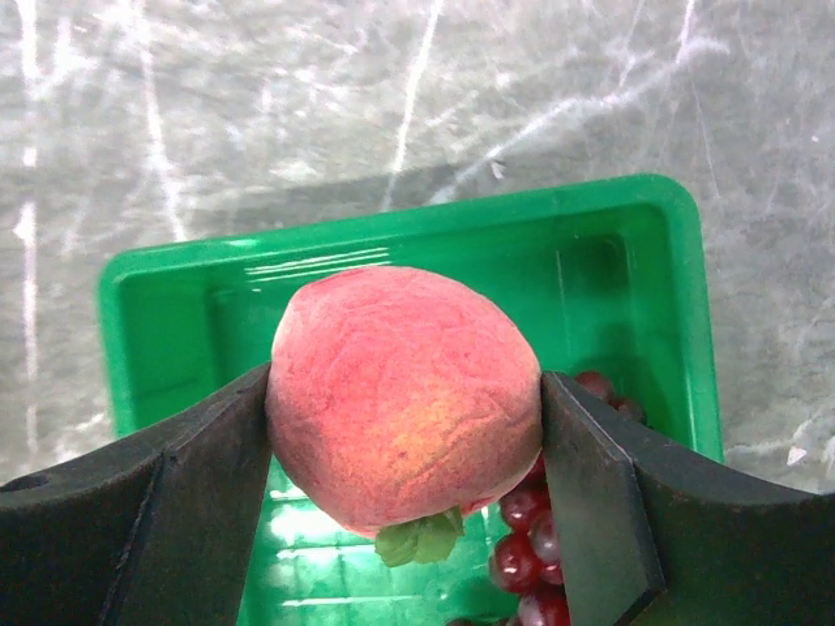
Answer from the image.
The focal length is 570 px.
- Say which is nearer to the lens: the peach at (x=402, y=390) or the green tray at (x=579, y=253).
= peach
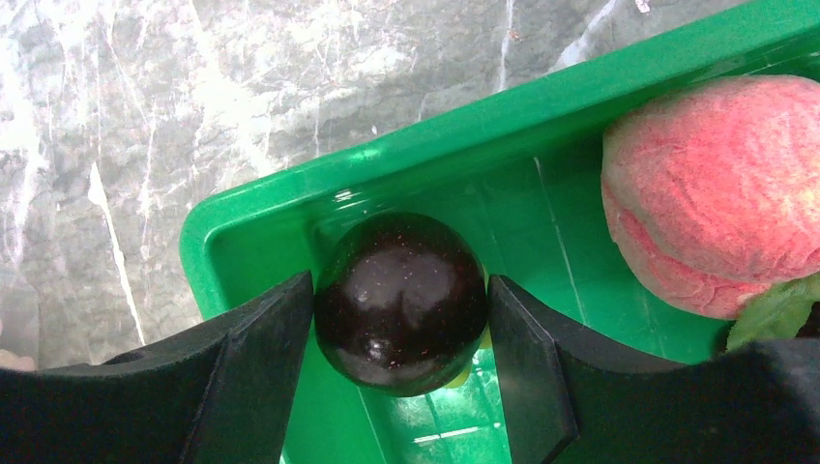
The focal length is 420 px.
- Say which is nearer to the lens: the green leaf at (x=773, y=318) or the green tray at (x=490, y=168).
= green leaf
